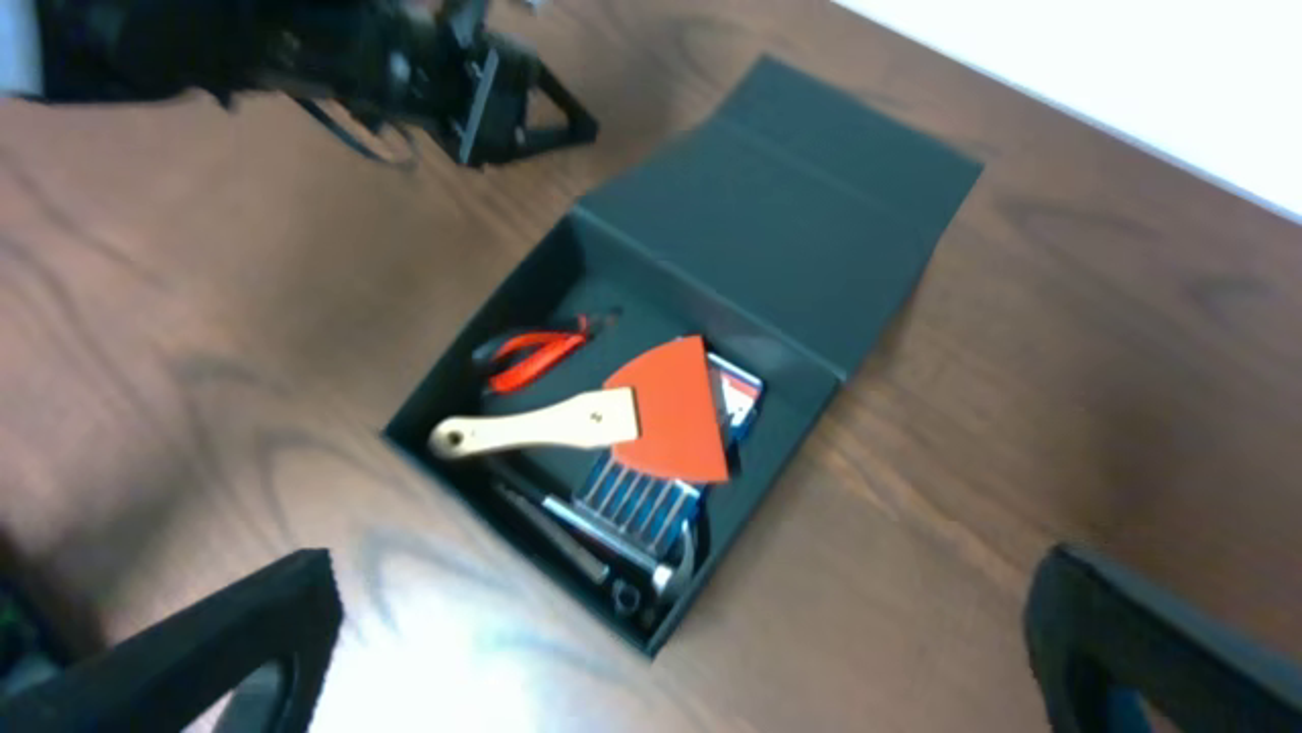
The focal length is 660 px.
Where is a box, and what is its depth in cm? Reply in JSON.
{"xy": [753, 245], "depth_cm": 42.8}
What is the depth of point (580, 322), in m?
0.468
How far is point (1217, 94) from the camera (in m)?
0.440
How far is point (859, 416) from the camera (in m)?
0.441
